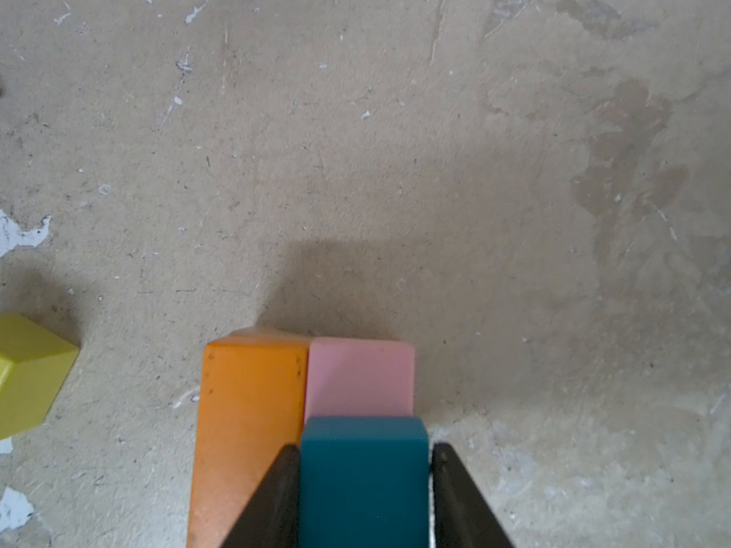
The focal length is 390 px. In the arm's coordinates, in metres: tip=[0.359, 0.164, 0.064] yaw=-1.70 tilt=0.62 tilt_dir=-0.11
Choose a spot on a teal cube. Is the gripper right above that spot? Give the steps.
Teal cube: at (364, 495)
Going straight down, the gripper lands at: (360, 469)
Gap right in the picture ≈ 0.001 m
Gap up in the picture ≈ -0.003 m
Picture right, in the arm's axes = (cos(yaw), sin(yaw)) = (cos(-1.70), sin(-1.70)) = (-0.129, -0.992)
Picture up, in the arm's axes = (-sin(yaw), cos(yaw)) = (0.992, -0.129)
Move = gap right · picture right + gap up · picture up = 0.001 · (-0.129, -0.992) + (-0.003) · (0.992, -0.129) = (-0.003, -0.001) m
New position = tip + move = (0.359, 0.164) + (-0.003, -0.001) = (0.356, 0.163) m
Length of the move = √((-0.003)² + (-0.001)²) = 0.003 m
Lined up (within 0.02 m)? 0.003 < 0.02, so yes
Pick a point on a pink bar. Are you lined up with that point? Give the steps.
Pink bar: at (361, 377)
Going straight down, the gripper lands at: (360, 469)
Gap right in the picture ≈ 0.001 m
Gap up in the picture ≈ 0.019 m
Picture right, in the arm's axes = (cos(yaw), sin(yaw)) = (cos(-1.70), sin(-1.70)) = (-0.129, -0.992)
Picture up, in the arm's axes = (-sin(yaw), cos(yaw)) = (0.992, -0.129)
Move = gap right · picture right + gap up · picture up = 0.001 · (-0.129, -0.992) + 0.019 · (0.992, -0.129) = (0.019, -0.003) m
New position = tip + move = (0.359, 0.164) + (0.019, -0.003) = (0.378, 0.161) m
Length of the move = √(0.019² + (-0.003)²) = 0.019 m
Lined up (within 0.02 m)? 0.019 < 0.02, so yes
